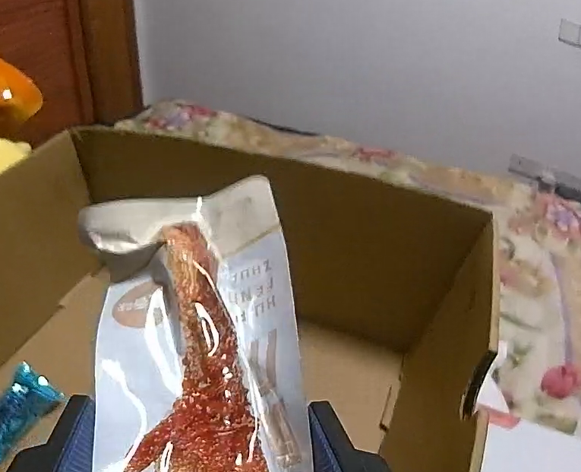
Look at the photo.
Question: From this vantage point, how far off is the surface at (148, 30)?
Answer: 206 centimeters from the camera.

Question: From this vantage point, how far off is the surface at (440, 252)?
Answer: 27 centimeters from the camera.

Question: From this vantage point, how far off is the surface at (394, 17)?
Answer: 170 centimeters from the camera.

